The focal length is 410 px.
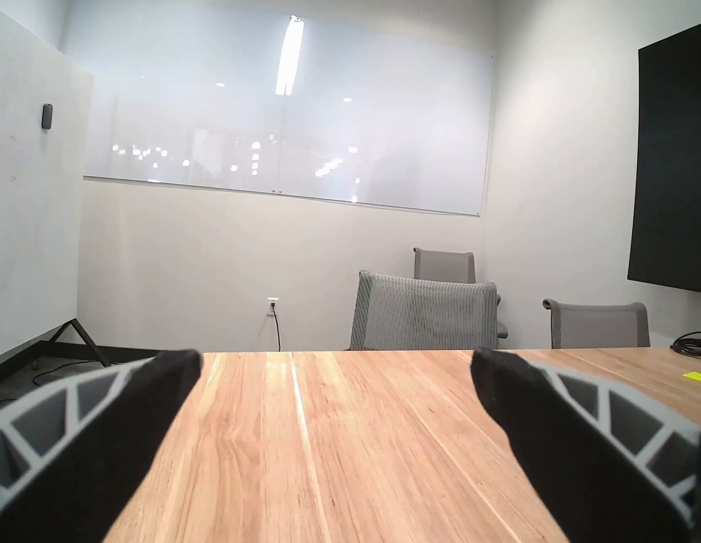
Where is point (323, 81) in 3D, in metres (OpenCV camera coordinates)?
(-0.173, -1.272, 2.634)

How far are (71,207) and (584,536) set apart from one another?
2.67 m

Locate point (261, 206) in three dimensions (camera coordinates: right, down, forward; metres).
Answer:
(-0.580, -0.425, 2.658)

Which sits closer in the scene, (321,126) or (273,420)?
(273,420)

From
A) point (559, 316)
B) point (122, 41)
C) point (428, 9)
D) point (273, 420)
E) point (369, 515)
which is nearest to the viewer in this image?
point (369, 515)

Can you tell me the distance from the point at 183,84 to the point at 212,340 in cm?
169.8

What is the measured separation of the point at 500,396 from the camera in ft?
0.32

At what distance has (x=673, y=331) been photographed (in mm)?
1464

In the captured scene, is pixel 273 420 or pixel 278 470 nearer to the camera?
pixel 278 470

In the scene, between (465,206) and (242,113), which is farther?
(465,206)

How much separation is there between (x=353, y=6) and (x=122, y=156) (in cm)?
185.4

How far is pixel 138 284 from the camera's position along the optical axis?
8.433 feet

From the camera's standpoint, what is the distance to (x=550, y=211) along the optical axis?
2226 millimetres

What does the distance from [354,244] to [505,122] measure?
1.32 m

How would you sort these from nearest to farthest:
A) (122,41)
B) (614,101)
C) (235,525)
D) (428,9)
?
(235,525)
(614,101)
(122,41)
(428,9)

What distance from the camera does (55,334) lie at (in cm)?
240.4

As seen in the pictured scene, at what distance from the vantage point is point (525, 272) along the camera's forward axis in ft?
7.95

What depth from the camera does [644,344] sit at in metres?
1.36

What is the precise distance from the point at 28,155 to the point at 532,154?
106.68 inches

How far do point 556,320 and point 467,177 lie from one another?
5.996ft

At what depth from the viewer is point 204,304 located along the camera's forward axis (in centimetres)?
266.6

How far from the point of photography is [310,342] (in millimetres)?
2824

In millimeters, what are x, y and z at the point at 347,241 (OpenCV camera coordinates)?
(-13, -201, 2788)
